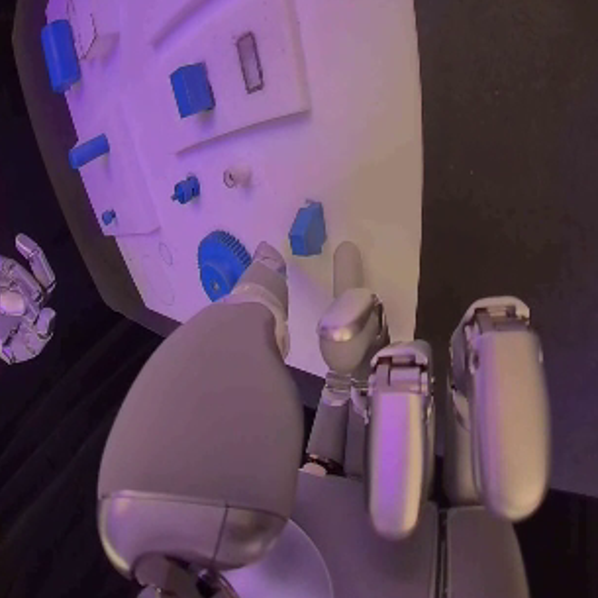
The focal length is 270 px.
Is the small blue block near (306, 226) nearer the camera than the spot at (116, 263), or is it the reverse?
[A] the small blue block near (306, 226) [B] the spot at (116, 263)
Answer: A
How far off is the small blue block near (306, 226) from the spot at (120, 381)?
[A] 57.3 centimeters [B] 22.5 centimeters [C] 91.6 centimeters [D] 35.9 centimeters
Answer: C
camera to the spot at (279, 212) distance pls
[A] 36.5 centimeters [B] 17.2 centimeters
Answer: B
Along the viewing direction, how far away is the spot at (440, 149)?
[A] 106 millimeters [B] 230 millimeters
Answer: A
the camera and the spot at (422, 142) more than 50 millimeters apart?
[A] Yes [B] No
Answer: A
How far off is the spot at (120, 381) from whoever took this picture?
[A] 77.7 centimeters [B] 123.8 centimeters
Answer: A
